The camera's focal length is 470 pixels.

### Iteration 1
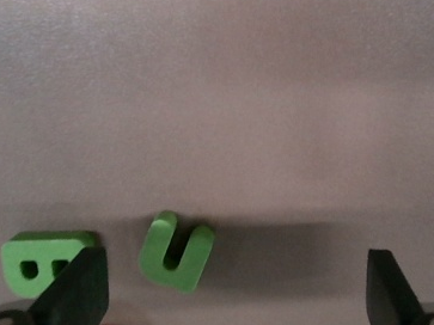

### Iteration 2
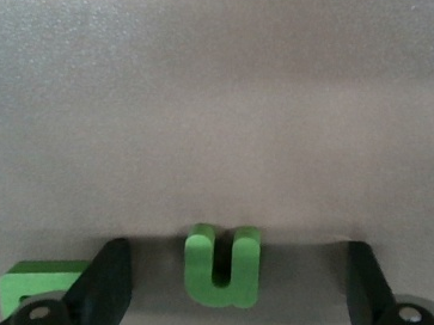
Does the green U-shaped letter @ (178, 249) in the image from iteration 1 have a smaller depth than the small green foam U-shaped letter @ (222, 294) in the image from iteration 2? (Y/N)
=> N.
